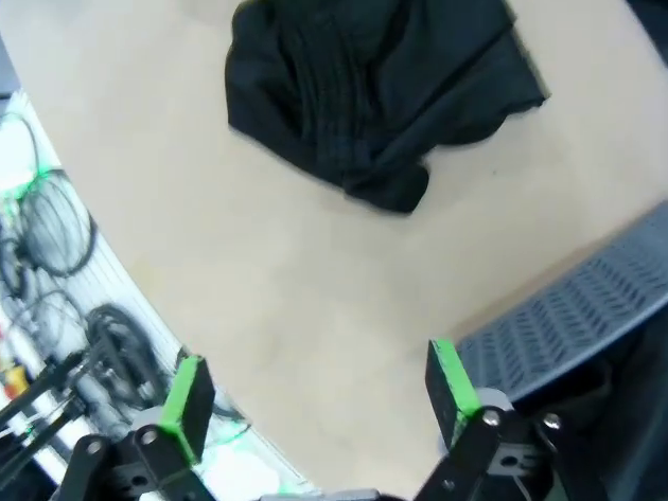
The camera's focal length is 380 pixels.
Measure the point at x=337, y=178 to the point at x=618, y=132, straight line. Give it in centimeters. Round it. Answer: Roughly 26 cm.
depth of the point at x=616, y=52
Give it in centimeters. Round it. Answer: The point at x=616, y=52 sits about 24 cm away.
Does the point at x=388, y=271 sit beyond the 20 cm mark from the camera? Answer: Yes
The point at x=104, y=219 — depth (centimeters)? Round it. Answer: 42 cm.
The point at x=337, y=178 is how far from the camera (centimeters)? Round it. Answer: Approximately 32 cm.
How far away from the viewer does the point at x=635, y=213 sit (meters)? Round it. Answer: 0.28 m.
